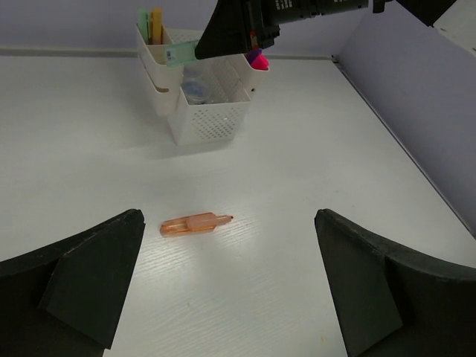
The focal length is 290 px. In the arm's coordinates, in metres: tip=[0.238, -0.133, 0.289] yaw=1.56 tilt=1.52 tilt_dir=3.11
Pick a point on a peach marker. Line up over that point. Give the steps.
Peach marker: at (195, 223)
Spot straight below the gripper: (164, 319)
Offset right in the image ≈ 0.025 m
Offset up in the image ≈ 0.131 m
Image right, in the arm's axes = (cos(yaw), sin(yaw)) = (cos(1.56), sin(1.56)) = (0.011, 1.000)
Image up, in the arm's axes = (-sin(yaw), cos(yaw)) = (-1.000, 0.011)
Move = offset right × image right + offset up × image up = 0.025 × (0.011, 1.000) + 0.131 × (-1.000, 0.011) = (-0.131, 0.026) m
Goal = tip + move = (0.238, -0.133) + (-0.131, 0.026) = (0.107, -0.107) m
Length of the move = √((-0.131)² + 0.026²) = 0.134 m
Lined up before moving (within 0.02 m)? 0.134 ≥ 0.02, so no
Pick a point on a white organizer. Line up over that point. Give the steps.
White organizer: at (212, 122)
Spot straight below the gripper: (164, 319)
Offset right in the image ≈ 0.029 m
Offset up in the image ≈ 0.301 m
Image right, in the arm's axes = (cos(yaw), sin(yaw)) = (cos(1.56), sin(1.56)) = (0.011, 1.000)
Image up, in the arm's axes = (-sin(yaw), cos(yaw)) = (-1.000, 0.011)
Move = offset right × image right + offset up × image up = 0.029 × (0.011, 1.000) + 0.301 × (-1.000, 0.011) = (-0.301, 0.032) m
Goal = tip + move = (0.238, -0.133) + (-0.301, 0.032) = (-0.063, -0.101) m
Length of the move = √((-0.301)² + 0.032²) = 0.303 m
Lined up before moving (within 0.02 m)? 0.303 ≥ 0.02, so no
